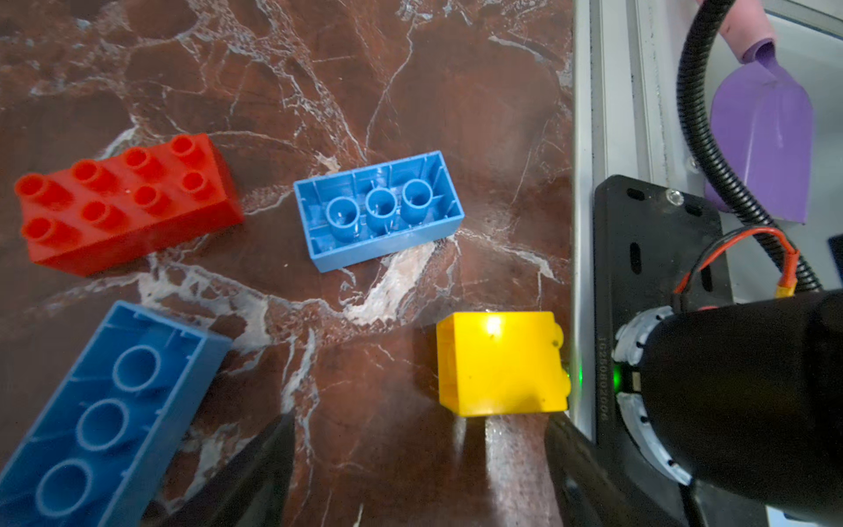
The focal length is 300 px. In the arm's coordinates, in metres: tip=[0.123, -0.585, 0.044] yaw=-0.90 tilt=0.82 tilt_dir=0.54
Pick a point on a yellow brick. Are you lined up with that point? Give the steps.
Yellow brick: pixel (502, 365)
Going straight down, the gripper lands at: (407, 420)
Gap right in the picture ~ 0.030 m
Gap up in the picture ~ 0.020 m
Picture right, in the arm's axes = (cos(yaw), sin(yaw)) = (cos(-0.90), sin(-0.90)) = (0.622, -0.783)
Picture up, in the arm's axes = (-sin(yaw), cos(yaw)) = (0.783, 0.622)
Move = gap right * picture right + gap up * picture up = 0.030 * (0.622, -0.783) + 0.020 * (0.783, 0.622) = (0.034, -0.011) m
New position = tip + move = (0.123, -0.585) + (0.034, -0.011) = (0.157, -0.596) m
Distance to move = sqrt(0.034**2 + (-0.011)**2) = 0.036 m
Lined up (within 0.02 m)? 0.036 >= 0.02, so no
